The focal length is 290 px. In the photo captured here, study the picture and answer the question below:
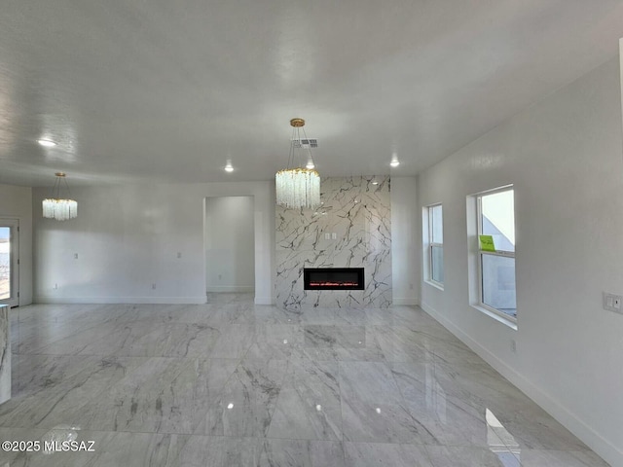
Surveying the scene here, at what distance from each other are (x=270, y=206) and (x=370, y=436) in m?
4.89

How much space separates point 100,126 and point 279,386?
128 inches

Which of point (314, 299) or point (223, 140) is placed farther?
point (314, 299)

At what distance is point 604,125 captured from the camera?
195cm

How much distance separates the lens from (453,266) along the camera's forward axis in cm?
428

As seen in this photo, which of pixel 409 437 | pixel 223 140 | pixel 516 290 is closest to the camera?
pixel 409 437

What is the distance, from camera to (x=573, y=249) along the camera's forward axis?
2203mm

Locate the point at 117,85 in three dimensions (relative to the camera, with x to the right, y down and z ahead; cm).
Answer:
(-147, -112, 220)

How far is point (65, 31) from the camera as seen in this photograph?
5.32ft

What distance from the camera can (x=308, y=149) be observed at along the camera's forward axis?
394 cm

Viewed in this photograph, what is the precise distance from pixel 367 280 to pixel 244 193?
325 centimetres

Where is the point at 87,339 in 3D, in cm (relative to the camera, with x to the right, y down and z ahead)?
(-336, 158, 436)

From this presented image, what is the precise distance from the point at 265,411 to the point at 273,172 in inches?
158

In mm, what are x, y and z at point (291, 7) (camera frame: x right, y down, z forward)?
(-100, -1133, 1458)

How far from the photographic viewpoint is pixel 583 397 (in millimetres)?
2131

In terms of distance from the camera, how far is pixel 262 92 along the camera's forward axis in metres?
2.32

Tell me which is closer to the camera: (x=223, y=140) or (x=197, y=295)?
(x=223, y=140)

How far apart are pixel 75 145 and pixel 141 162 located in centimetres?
100

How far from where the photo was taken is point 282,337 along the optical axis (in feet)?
14.2

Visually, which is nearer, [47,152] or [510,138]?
[510,138]

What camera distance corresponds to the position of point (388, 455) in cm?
201

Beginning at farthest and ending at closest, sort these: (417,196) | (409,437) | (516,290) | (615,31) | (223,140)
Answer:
(417,196) → (223,140) → (516,290) → (409,437) → (615,31)

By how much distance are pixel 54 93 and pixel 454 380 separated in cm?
445
